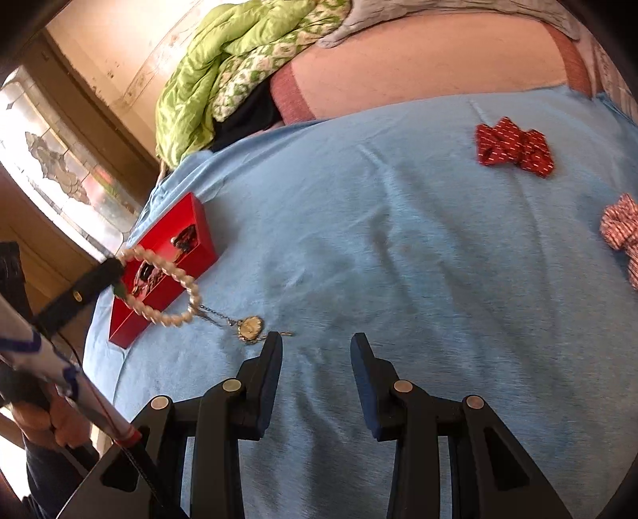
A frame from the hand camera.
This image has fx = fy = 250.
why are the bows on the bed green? they aren't green, the bows are red with a light pattern.
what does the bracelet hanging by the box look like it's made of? it looks like it's made of pearl-like beads.
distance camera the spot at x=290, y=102 ~470 mm
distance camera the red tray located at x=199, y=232 ~312 mm
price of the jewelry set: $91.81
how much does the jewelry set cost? $91.81
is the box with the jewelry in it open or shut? it's open
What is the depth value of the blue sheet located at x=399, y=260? ~183 mm
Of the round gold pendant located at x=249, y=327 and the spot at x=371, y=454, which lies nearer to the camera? The spot at x=371, y=454
